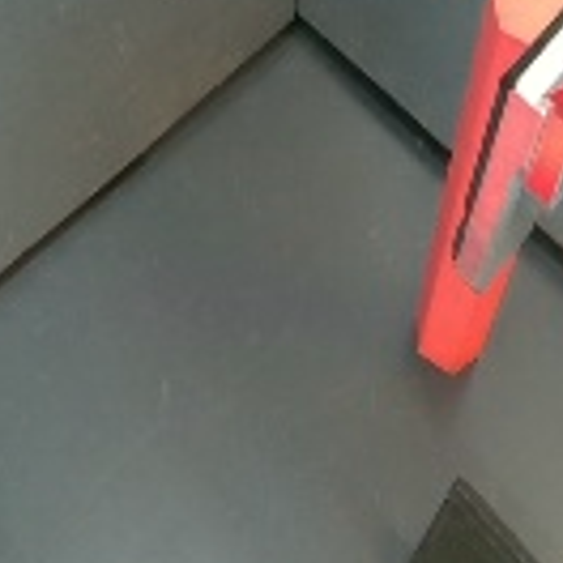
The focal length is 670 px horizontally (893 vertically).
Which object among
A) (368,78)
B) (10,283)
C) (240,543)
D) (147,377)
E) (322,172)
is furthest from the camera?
(368,78)

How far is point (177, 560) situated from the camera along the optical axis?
279mm

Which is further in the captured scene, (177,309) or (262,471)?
(177,309)

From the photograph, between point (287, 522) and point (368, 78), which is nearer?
point (287, 522)

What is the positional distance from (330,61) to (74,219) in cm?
16.4

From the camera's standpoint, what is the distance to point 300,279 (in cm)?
33.4

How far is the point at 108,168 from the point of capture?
0.349 metres

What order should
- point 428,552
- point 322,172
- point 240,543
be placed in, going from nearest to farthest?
point 428,552
point 240,543
point 322,172

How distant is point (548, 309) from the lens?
0.328 meters

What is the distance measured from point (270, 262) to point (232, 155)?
5.7 cm

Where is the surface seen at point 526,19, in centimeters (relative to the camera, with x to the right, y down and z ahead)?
(7.2, -5.8, 19.2)

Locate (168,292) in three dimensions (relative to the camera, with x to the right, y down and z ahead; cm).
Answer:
(-5.6, 0.3, 33.0)

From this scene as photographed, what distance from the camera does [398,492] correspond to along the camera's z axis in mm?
290

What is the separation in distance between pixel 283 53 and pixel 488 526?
0.789 feet

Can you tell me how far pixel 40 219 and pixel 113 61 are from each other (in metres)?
0.072

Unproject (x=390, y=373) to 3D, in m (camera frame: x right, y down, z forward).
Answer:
(0.050, 0.031, 0.313)

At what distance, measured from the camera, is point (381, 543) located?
0.282m

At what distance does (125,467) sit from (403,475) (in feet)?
0.394

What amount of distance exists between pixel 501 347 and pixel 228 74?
18.7cm

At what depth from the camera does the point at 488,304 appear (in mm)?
282

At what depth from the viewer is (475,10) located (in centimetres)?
34.5

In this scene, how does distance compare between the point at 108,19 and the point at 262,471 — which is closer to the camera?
the point at 262,471

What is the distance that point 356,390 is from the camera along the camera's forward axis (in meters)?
0.310
